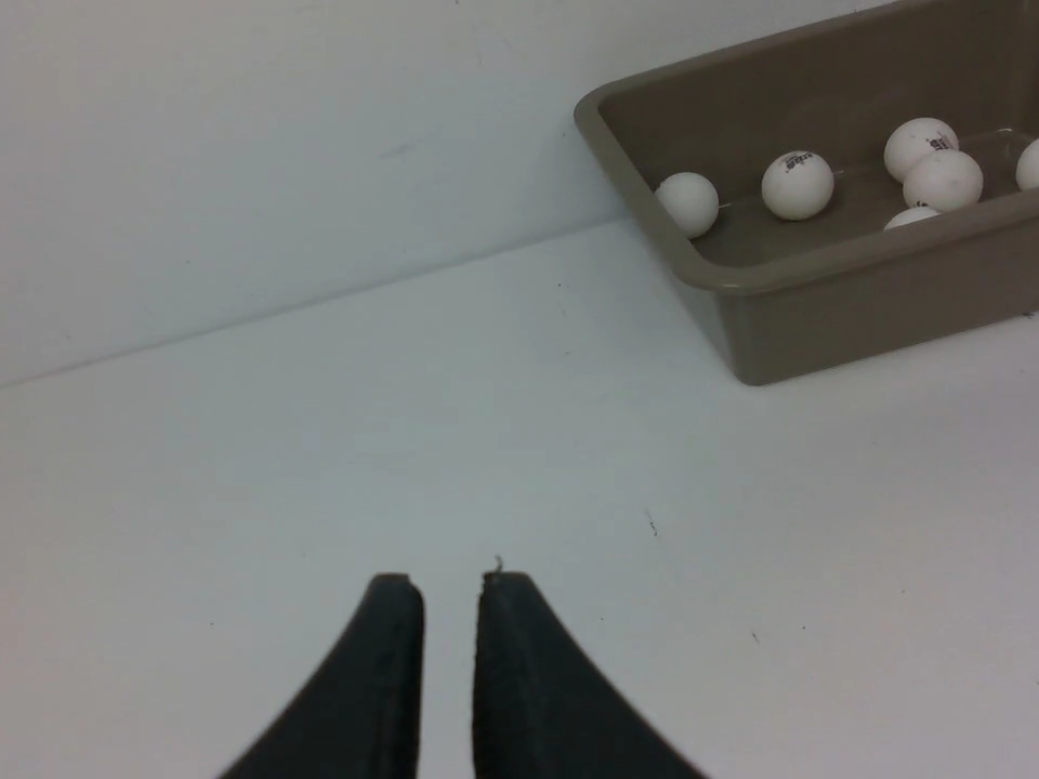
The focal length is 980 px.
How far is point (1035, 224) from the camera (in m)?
0.428
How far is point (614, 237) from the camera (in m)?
0.628
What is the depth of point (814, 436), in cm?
46.4
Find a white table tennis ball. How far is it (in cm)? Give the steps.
Pixel: (797, 182)
Edge pixels: (762, 186), (833, 186)
Size in the image = 833 − 762 = 71 px
Actual size ≈ 4.0 cm
Depth = focal length × actual size / size in the image = 980 × 4.0 / 71 = 55.2 cm
